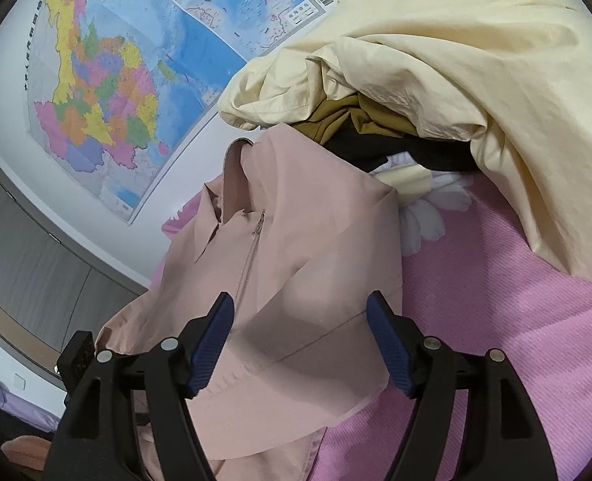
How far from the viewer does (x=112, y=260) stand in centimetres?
119.2

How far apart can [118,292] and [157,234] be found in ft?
2.679

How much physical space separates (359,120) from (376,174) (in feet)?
0.184

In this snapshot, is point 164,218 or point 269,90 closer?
point 269,90

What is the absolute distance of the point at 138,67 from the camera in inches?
10.48

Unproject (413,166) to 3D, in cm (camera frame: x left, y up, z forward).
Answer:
(-10.5, 6.6, 18.9)

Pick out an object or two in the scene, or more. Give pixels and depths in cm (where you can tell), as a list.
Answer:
- wall map [139,78]: 28.6 cm
- grey wardrobe [33,248]
- pink bedspread [494,335]: 9.0 cm

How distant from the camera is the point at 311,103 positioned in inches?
7.80

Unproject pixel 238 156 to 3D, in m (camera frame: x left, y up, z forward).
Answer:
(0.082, 0.119, 0.323)

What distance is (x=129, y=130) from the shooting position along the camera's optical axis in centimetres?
39.0

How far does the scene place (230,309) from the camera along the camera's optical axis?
0.109 meters

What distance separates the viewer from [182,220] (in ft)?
1.915

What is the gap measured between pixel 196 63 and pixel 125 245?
1003mm

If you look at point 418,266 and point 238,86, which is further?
point 238,86

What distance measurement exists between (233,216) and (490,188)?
1.054ft

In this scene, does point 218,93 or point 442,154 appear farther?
point 218,93

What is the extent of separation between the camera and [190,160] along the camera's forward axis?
44.7 centimetres

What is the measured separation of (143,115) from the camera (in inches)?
14.08
